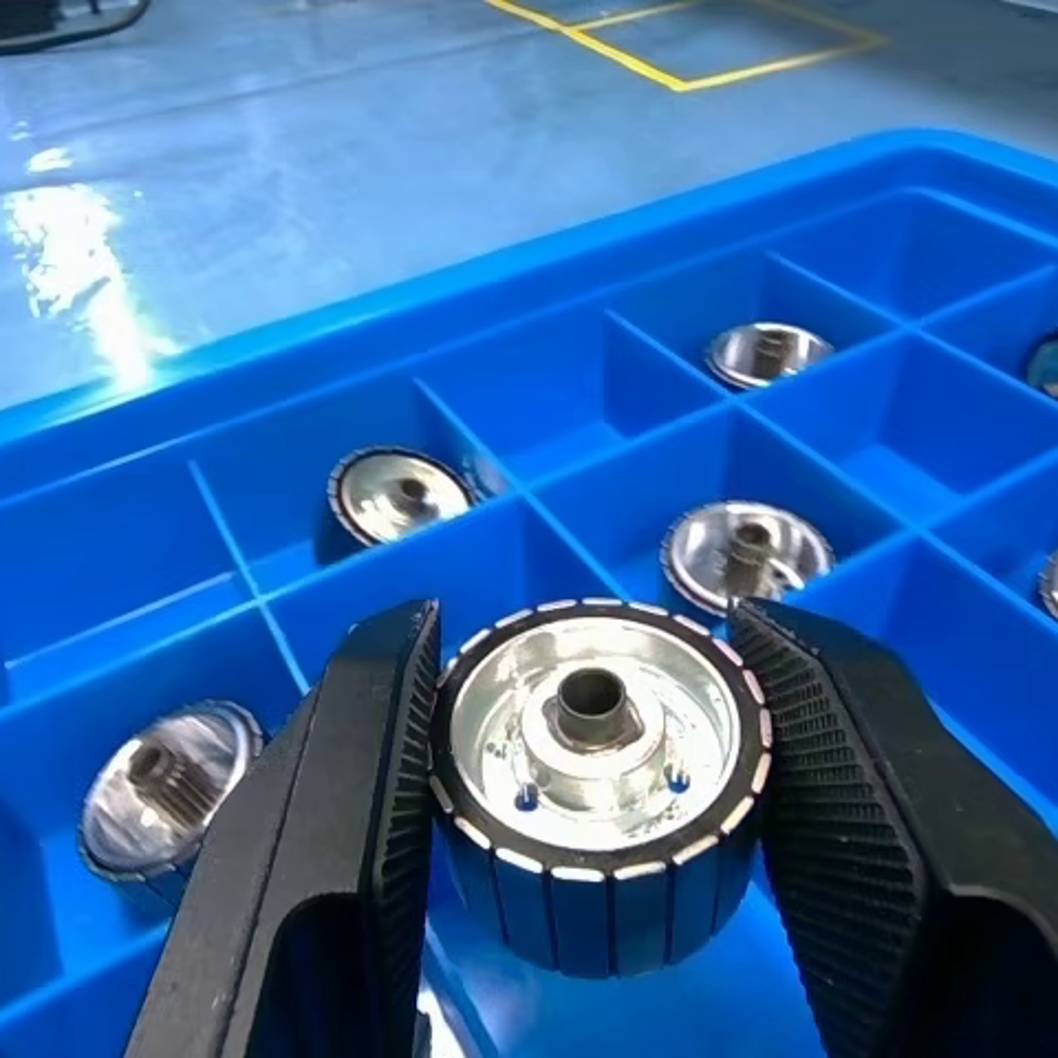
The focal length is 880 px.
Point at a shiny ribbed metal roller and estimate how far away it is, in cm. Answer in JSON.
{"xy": [598, 776], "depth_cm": 7.8}
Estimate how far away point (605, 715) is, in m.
0.079
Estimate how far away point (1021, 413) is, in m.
0.195
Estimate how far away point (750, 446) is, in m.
0.195
